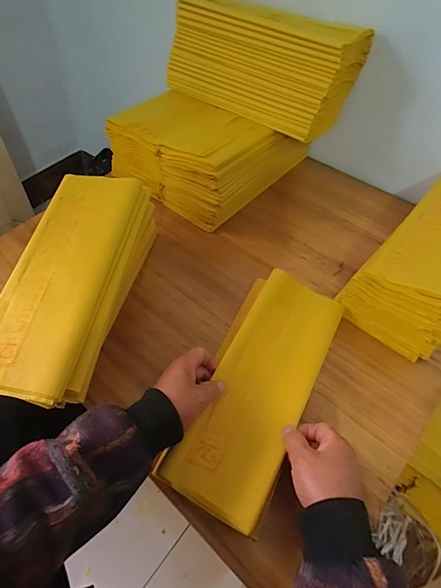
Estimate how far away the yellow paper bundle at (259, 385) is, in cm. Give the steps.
Edge pixels: (313, 291), (198, 507)
Physical size ≈ 30.5 cm
Size in pixels = √((313 - 198)² + (507 - 291)²) = 245 px
Focal length ≈ 360 px
Distance from the camera = focal length · physical size / size in pixels = 360 · 30.5 / 245 = 44.8 cm
